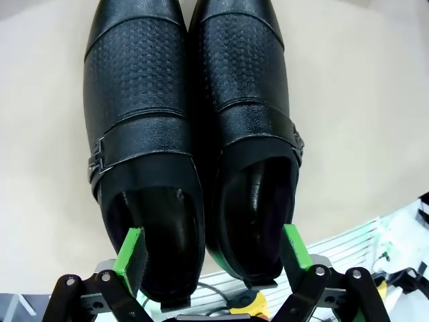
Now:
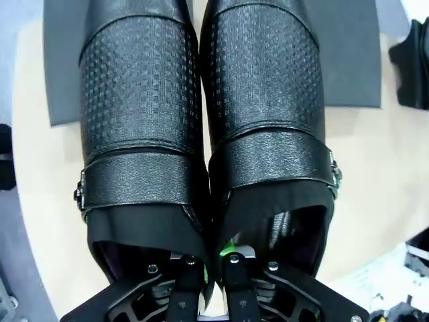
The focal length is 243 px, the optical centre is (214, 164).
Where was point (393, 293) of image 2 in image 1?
[403, 256]
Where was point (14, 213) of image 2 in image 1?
out of view
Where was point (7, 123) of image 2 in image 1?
out of view
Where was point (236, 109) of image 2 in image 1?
moved
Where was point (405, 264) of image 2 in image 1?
[417, 220]
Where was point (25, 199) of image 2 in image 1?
out of view
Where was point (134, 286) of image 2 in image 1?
on the gripper
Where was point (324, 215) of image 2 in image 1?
on the gripper
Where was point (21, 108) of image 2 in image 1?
out of view
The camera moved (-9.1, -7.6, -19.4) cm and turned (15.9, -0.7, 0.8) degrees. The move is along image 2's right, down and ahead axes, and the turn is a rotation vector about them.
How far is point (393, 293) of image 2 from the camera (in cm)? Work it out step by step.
In image 1: (403, 256)
Lens distortion: too large to triangulate
Depth ≈ 59.6 cm
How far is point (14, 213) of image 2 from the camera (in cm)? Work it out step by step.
In image 1: out of view, so can't triangulate
Depth ≈ 105.9 cm
